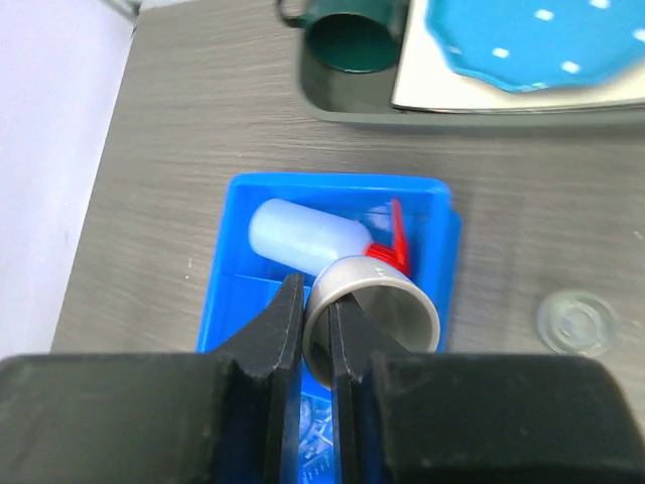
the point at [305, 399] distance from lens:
366 mm.
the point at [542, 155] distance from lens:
319 mm.
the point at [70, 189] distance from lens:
634 mm.
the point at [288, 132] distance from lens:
444 mm.
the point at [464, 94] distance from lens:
319 mm.
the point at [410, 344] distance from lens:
142 mm.
